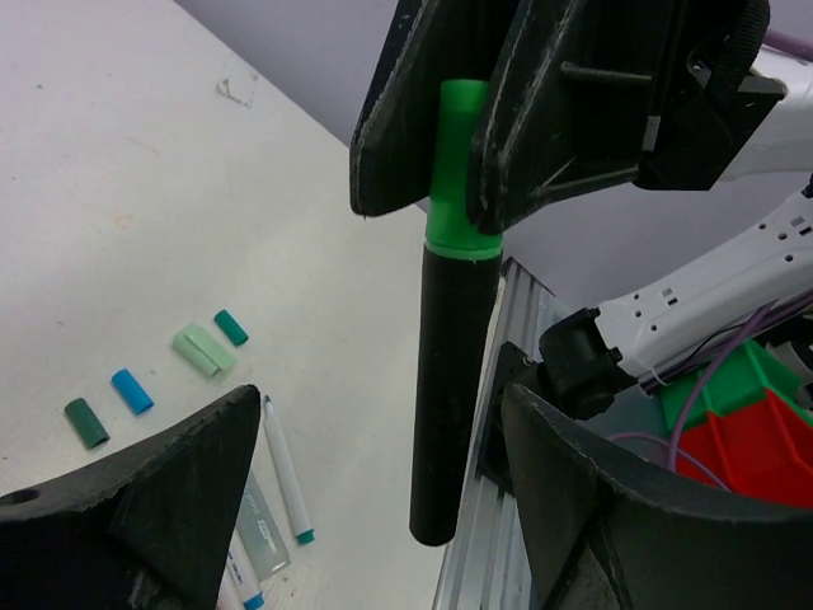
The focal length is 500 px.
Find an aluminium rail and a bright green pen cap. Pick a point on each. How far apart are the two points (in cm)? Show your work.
Aluminium rail: at (477, 534), depth ≈ 43.3 cm
Bright green pen cap: at (456, 165), depth ≈ 9.0 cm
Gap in the image plane ≈ 22.9 cm
Depth gap = 43.3 - 9.0 = 34.3 cm
Distance = sqrt(gap in the image plane^2 + depth gap^2) = sqrt(22.9^2 + 34.3^2) = 41.2 cm
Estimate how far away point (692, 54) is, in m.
0.20
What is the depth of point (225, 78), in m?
0.61
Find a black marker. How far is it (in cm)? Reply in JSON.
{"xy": [451, 381], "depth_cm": 10.8}
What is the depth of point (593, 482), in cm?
7.9
